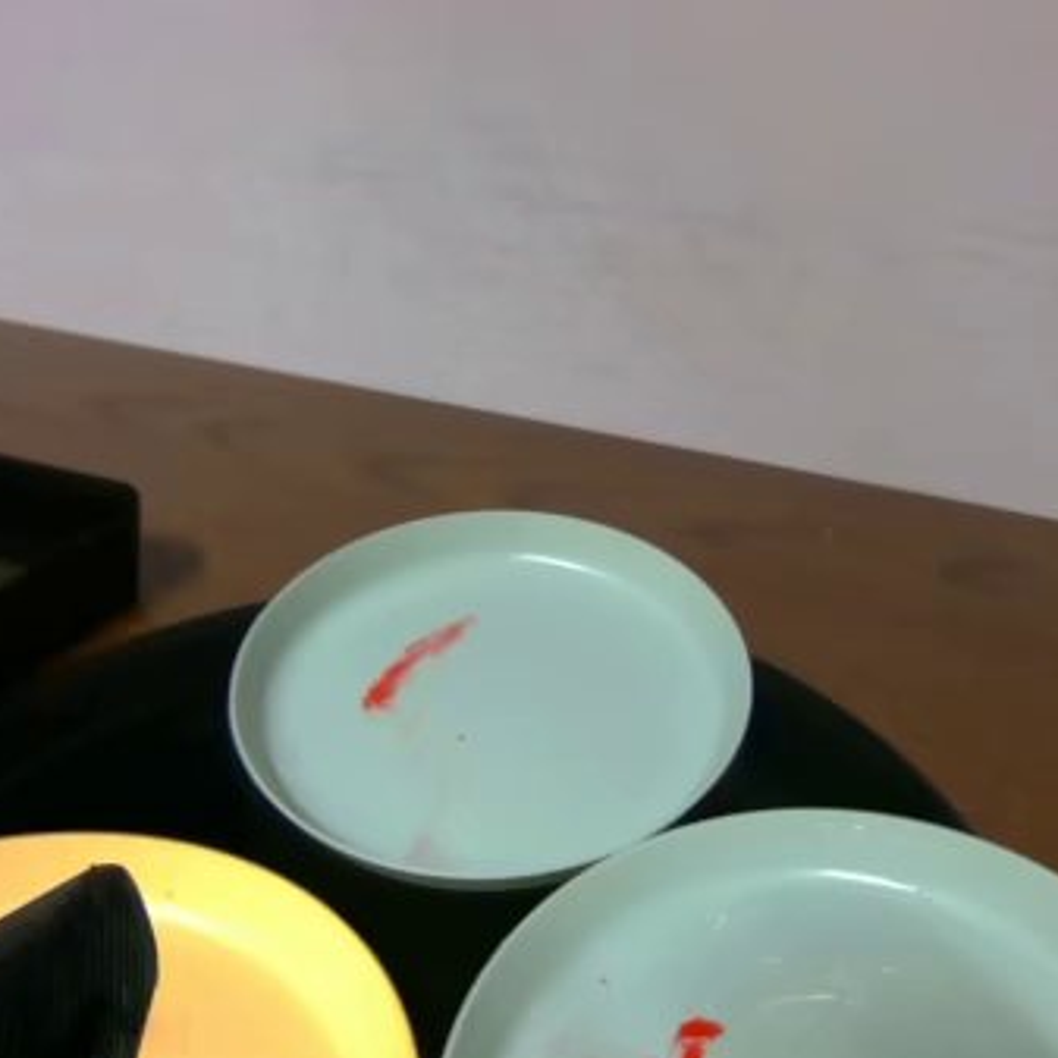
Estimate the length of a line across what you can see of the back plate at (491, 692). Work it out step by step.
Real size ~ 18.1 cm
Opposite edges: (230, 701), (751, 701)
Size in pixels = 751 - 230 = 521 px
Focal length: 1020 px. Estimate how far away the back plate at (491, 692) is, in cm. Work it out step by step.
Depth = focal length * real size / size in pixels = 1020 * 18.1 / 521 = 35.4 cm
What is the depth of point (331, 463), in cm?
58.3
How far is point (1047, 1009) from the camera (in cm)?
28.2
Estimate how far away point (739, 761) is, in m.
0.366
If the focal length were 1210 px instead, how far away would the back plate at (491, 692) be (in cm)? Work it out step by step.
Depth = focal length * real size / size in pixels = 1210 * 18.1 / 521 = 42.0 cm
